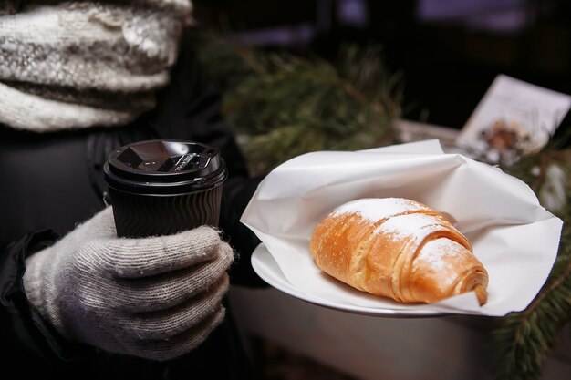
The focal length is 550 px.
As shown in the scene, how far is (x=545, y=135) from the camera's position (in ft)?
3.06

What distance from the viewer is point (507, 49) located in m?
1.82

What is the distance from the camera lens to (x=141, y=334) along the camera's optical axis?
1.72 ft

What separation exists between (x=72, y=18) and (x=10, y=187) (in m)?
0.22

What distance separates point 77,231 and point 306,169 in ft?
0.85

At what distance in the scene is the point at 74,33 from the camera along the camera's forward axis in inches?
26.7

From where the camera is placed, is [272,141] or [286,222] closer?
[286,222]

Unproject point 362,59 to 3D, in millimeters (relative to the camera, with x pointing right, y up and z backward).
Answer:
(154, 260, -1090)

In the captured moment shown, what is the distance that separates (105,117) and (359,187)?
0.36 m

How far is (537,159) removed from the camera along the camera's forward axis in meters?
0.77

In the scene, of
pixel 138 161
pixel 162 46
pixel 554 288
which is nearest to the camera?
pixel 138 161

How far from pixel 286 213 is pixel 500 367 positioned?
0.31m

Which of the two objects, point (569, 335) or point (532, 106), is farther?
point (532, 106)

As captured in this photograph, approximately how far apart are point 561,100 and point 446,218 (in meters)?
0.54

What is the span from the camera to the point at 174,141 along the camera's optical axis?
52cm

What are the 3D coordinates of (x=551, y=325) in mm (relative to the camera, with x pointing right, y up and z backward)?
(300, -153, -617)

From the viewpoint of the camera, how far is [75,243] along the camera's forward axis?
0.55m

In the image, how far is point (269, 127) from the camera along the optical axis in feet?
3.46

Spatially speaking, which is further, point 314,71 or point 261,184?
point 314,71

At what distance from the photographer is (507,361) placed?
2.05ft

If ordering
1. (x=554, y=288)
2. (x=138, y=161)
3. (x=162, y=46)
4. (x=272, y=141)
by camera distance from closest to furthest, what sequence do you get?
(x=138, y=161) < (x=554, y=288) < (x=162, y=46) < (x=272, y=141)

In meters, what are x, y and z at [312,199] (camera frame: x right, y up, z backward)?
(0.03, -0.01, -0.65)

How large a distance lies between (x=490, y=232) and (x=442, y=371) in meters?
0.28
